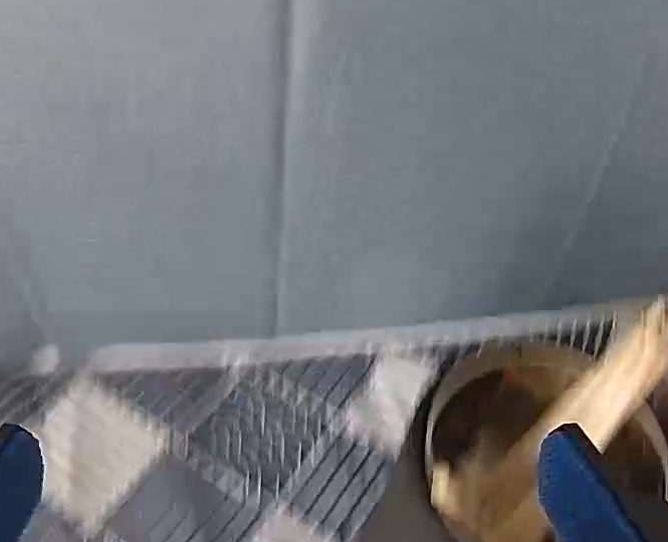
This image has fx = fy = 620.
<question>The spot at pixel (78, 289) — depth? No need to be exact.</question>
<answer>32 cm</answer>
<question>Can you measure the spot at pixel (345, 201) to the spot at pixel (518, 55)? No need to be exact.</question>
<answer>12 cm</answer>
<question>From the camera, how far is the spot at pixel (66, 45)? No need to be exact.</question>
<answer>22 cm</answer>
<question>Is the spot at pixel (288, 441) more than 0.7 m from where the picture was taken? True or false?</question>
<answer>false</answer>
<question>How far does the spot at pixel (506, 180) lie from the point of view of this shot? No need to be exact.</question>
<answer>33 cm</answer>
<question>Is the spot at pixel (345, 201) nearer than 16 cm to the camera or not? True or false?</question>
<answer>false</answer>
